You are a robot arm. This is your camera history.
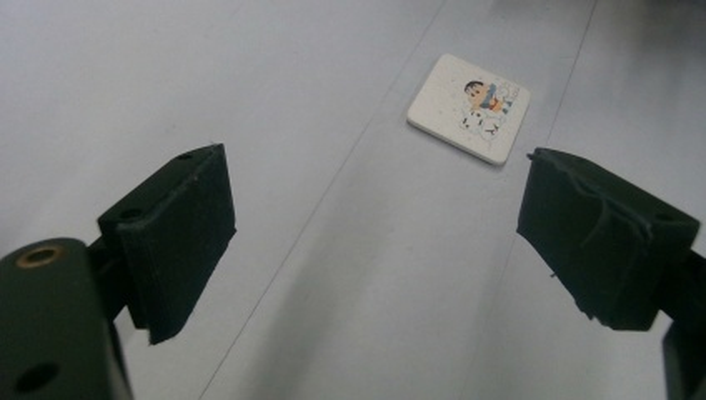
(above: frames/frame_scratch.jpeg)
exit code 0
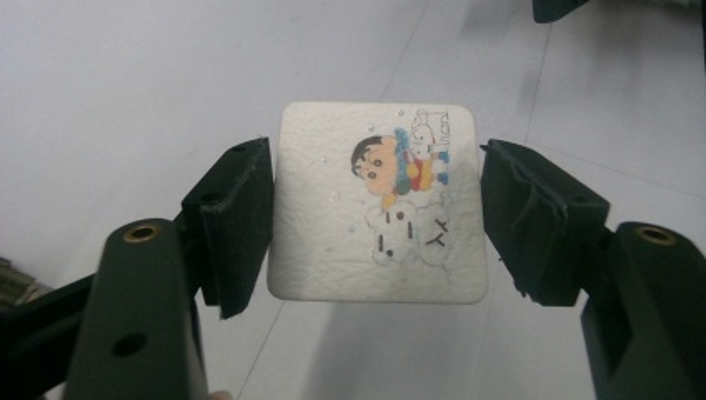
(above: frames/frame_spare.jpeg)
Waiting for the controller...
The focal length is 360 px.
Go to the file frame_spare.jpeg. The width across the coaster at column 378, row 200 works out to 53 millimeters.
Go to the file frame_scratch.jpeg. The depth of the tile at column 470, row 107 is 203 millimeters.
